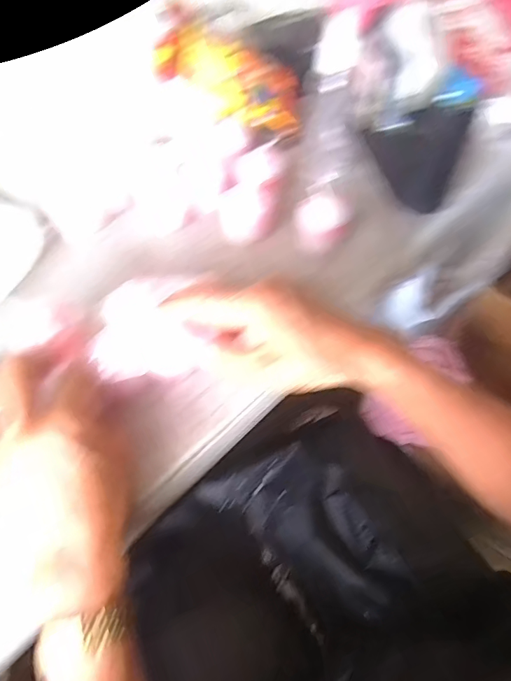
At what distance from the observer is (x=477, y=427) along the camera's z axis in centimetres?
28.1

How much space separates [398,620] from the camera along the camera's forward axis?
1.244 feet

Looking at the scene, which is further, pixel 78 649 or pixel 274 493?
pixel 274 493

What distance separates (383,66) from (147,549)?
0.493 metres

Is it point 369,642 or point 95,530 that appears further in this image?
point 369,642

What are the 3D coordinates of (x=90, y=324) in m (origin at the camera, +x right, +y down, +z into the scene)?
(-0.117, -0.011, 0.310)

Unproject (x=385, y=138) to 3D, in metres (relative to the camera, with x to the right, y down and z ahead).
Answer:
(0.127, -0.198, 0.429)

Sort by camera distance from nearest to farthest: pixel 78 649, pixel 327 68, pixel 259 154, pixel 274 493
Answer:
pixel 78 649 → pixel 327 68 → pixel 259 154 → pixel 274 493

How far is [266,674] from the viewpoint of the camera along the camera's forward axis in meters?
0.381

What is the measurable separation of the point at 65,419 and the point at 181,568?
23.6 centimetres

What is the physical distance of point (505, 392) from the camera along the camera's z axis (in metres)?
0.706

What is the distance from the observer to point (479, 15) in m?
0.479

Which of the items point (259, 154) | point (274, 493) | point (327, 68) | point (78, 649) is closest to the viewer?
point (78, 649)

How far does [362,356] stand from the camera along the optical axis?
0.855ft

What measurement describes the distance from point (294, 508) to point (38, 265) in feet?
1.074

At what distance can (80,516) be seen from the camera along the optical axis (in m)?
0.237

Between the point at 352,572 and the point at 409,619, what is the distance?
5.7 centimetres

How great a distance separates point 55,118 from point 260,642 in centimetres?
54.3

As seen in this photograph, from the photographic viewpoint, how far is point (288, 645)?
40.4 centimetres

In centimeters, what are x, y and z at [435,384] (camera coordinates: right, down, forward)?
(11.2, 2.8, 27.2)

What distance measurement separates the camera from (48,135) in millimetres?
440

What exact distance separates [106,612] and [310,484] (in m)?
0.249

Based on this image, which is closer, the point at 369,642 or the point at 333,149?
the point at 369,642
